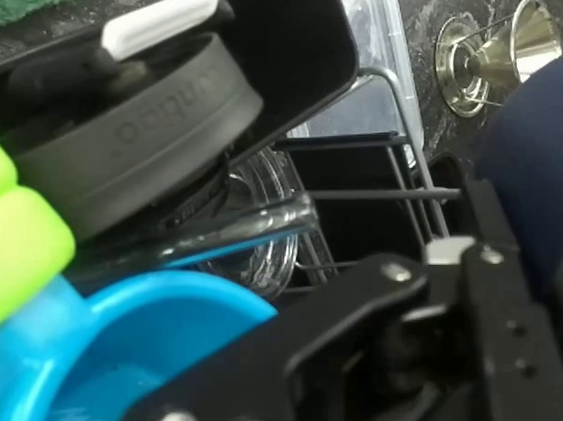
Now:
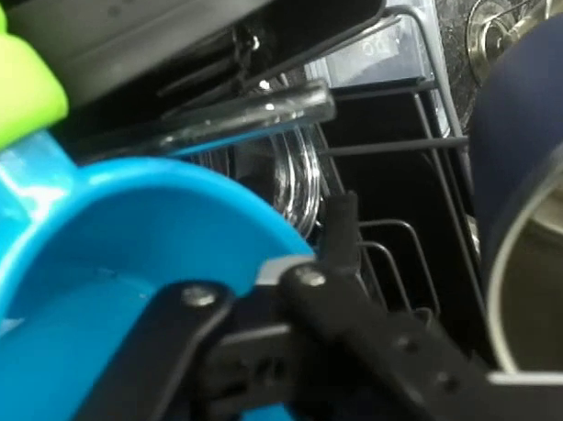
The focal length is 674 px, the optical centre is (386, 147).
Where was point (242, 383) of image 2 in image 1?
on the gripper
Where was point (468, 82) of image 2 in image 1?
[438, 102]
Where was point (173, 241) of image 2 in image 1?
[169, 334]
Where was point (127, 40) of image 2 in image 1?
[128, 179]
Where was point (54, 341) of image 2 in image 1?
out of view
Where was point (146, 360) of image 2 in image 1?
on the gripper
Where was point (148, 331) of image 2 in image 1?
on the gripper
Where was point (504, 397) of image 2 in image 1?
on the gripper
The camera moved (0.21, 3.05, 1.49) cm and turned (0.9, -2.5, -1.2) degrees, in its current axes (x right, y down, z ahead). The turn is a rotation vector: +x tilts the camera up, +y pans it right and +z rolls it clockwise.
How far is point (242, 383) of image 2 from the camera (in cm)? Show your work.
Match in image 1: it moves with the camera, so can't triangulate
Depth by eye ≈ 11.4 cm
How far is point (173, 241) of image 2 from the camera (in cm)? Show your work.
Match in image 1: (169, 334)
Lens distortion: small
Corrected for the turn = (169, 334) rotated by (-0.9, 2.5, 1.2) degrees = (196, 339)
Shift in y = 339 - 241 = 98 px
Pixels from centre = 339 - 147 = 192 px
Depth = (focal length × move down - pixels from centre × move ahead) / shift = (674 × 3.05 - 192 × 1.49) / 98 = (2055.7 - 286.08) / 98 = 1769.62 / 98 = 18.1 cm
